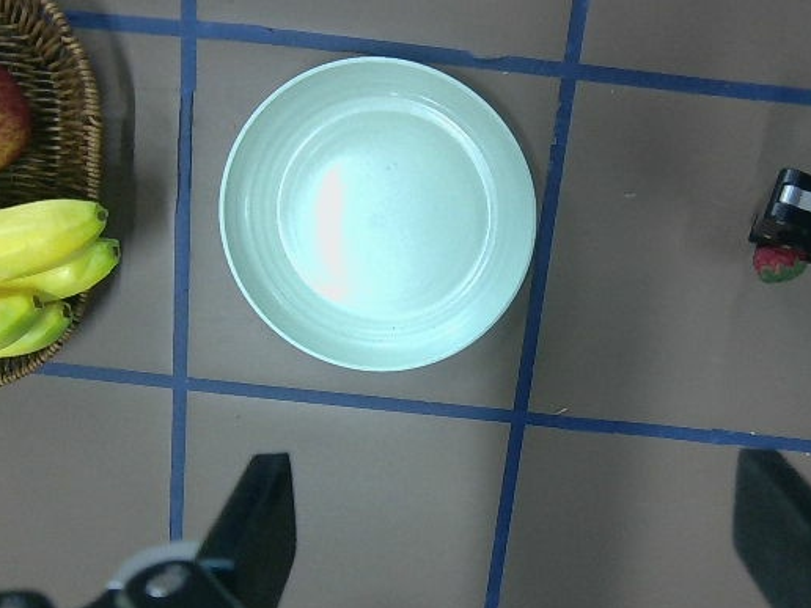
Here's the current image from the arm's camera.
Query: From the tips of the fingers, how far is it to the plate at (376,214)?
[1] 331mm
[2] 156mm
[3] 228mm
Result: 1
